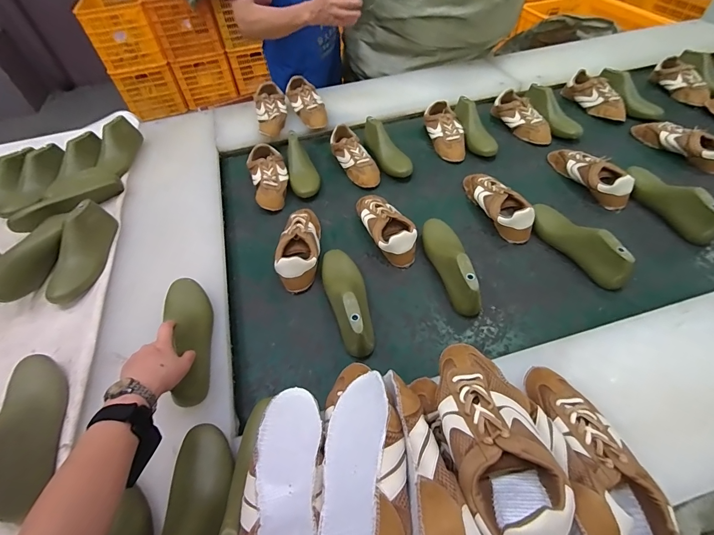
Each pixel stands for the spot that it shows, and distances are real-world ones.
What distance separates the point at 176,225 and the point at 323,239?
0.34m

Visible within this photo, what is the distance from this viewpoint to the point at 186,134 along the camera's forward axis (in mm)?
1085

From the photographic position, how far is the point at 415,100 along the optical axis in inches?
47.15

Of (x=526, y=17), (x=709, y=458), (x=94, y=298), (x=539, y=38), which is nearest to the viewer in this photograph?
(x=709, y=458)

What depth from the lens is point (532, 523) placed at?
0.29 metres

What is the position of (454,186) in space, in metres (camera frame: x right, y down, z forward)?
(0.256, -0.213, 0.924)

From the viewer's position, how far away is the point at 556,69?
4.107ft

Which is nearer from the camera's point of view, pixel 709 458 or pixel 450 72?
pixel 709 458

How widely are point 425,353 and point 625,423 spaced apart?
0.30m

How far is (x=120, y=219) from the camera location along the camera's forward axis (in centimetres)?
84.5

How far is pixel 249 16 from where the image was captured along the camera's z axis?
3.397 feet

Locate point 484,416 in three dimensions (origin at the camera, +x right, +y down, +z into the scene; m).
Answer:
(0.139, 0.163, 0.383)

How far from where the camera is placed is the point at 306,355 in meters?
0.66

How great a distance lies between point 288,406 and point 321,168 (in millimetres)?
734

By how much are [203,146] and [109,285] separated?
508 millimetres

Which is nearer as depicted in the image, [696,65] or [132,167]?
[132,167]

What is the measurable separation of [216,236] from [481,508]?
28.79 inches

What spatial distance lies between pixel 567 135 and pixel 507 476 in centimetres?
99.2

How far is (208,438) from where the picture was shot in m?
0.50

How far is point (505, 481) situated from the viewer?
36.7 centimetres

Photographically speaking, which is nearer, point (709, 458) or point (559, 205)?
point (709, 458)

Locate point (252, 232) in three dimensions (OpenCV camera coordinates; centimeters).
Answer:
(-26.1, -8.7, 87.4)

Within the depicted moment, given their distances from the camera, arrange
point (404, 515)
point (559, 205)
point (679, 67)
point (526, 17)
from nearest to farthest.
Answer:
1. point (404, 515)
2. point (559, 205)
3. point (679, 67)
4. point (526, 17)
